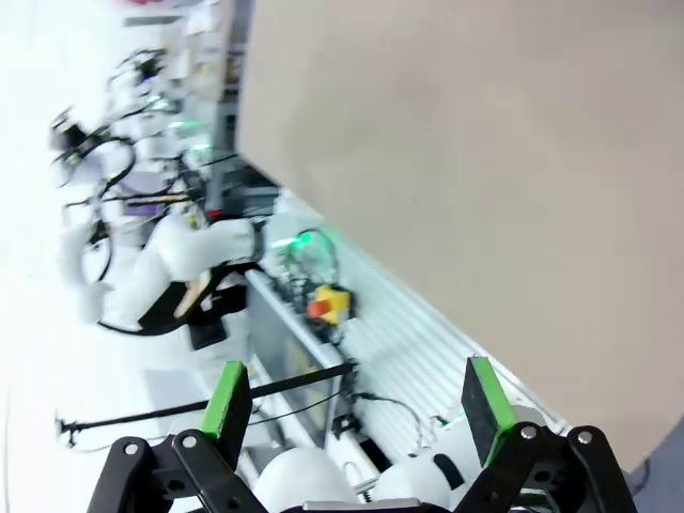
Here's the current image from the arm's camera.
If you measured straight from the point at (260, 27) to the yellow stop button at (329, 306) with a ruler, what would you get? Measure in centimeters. 77.6 centimeters
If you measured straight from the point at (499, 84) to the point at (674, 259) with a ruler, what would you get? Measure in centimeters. 26.5 centimeters
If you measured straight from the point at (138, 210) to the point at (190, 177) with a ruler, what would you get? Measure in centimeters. 74.1 centimeters
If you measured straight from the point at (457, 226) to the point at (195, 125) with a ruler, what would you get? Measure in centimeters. 218.5 centimeters
